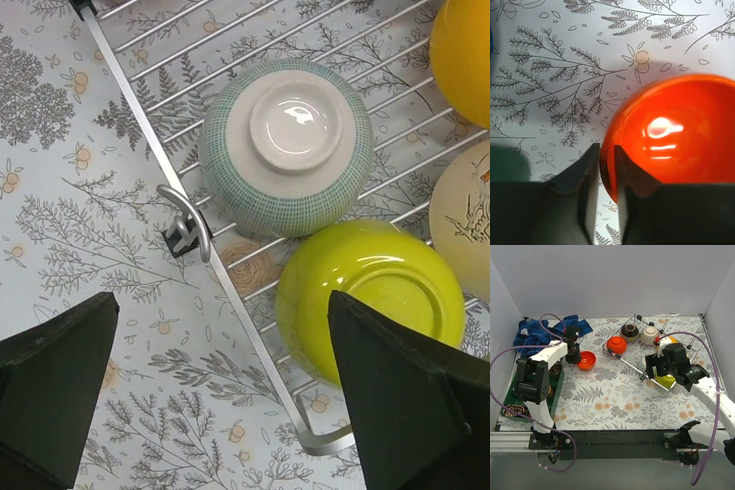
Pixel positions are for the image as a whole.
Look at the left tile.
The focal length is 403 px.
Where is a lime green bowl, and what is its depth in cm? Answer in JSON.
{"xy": [372, 291], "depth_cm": 21.0}
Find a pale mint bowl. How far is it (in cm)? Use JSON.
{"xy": [285, 148], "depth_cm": 20.5}
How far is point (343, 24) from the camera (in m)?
0.30
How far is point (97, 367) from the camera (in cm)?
12.8
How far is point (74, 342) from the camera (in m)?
0.11
